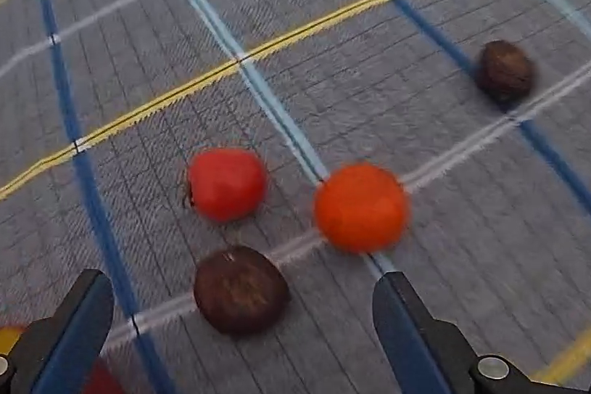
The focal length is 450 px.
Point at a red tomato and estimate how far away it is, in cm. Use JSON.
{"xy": [225, 179], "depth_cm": 18.4}
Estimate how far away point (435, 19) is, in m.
0.24
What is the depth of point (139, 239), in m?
0.21
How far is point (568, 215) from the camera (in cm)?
16.5
